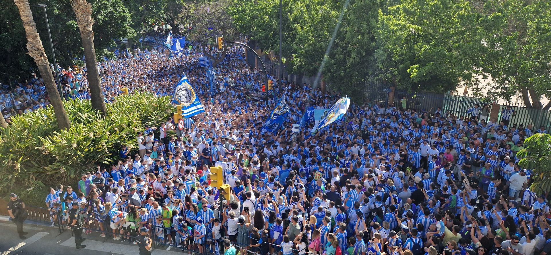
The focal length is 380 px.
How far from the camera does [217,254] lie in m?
8.90

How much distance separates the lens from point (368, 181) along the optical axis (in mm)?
9609

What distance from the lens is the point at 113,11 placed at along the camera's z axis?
27.2 metres

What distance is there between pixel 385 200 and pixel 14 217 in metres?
9.87

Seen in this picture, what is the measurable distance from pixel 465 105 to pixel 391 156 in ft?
29.6

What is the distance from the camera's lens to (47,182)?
40.3 ft

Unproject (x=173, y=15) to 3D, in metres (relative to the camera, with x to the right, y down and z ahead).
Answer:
(-14.57, -15.90, 53.97)

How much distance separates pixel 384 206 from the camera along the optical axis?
29.1 feet

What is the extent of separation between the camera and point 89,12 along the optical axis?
14812mm

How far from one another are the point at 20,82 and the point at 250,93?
15756mm

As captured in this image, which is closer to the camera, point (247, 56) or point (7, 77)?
point (7, 77)

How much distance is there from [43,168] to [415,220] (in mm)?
11225

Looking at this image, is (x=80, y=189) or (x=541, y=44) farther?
(x=541, y=44)

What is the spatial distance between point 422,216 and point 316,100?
13.2 m

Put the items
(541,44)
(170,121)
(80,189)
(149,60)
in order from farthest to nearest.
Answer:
(149,60), (170,121), (541,44), (80,189)

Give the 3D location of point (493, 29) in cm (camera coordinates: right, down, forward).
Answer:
(835, -374, 1453)

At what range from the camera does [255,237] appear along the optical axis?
320 inches

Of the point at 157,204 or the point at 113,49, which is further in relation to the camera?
the point at 113,49

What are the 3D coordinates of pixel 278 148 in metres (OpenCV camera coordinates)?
(0.11, 0.74, 13.41)

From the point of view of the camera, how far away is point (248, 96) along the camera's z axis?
24250 mm

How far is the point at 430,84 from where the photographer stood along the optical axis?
1941 cm

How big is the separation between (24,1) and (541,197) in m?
15.8

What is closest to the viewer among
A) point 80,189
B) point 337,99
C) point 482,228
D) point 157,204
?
point 482,228
